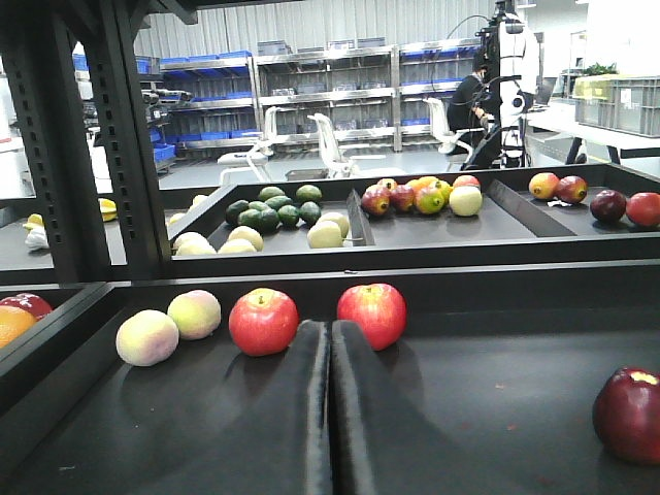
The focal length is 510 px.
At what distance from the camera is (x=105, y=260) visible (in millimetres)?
946

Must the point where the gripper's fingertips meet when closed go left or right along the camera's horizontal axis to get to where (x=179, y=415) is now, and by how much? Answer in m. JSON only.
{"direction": "left", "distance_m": 0.174}

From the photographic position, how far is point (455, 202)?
133.1 centimetres

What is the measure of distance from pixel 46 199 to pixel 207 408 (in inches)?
18.93

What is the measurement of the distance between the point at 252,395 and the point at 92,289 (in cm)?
38.1

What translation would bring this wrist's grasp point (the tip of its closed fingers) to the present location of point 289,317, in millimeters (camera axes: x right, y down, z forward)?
(-53, 88, 594)

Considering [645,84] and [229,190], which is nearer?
[229,190]

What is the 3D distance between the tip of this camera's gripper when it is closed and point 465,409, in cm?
51.4

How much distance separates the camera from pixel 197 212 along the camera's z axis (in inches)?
51.56

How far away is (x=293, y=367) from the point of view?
9.2 cm

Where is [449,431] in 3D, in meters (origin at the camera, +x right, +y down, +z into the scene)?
(0.130, 0.212, 0.547)

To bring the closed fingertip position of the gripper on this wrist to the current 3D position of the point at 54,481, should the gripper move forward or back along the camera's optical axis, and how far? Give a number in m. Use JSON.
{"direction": "forward", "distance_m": 0.398}

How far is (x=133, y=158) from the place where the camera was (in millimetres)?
829

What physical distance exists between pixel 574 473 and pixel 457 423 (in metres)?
0.122

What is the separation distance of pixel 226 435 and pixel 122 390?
673mm

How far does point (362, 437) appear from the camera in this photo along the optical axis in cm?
7.2

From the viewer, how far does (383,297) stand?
2.315 feet

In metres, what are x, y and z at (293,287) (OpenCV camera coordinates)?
(-0.054, 0.088, 0.824)

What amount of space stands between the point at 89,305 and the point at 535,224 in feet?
3.062

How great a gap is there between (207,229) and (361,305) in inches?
28.65

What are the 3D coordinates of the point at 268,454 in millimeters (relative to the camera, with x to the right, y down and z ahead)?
(-8, 29, 66)

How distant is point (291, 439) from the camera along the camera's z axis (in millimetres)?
70

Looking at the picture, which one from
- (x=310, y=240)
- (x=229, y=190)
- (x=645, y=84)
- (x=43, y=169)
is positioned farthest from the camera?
(x=645, y=84)

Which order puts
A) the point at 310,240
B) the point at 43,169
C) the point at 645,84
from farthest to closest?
the point at 645,84 > the point at 310,240 > the point at 43,169

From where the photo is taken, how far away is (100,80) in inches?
31.01

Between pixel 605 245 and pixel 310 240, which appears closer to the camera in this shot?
pixel 605 245

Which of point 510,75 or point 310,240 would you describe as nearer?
point 310,240
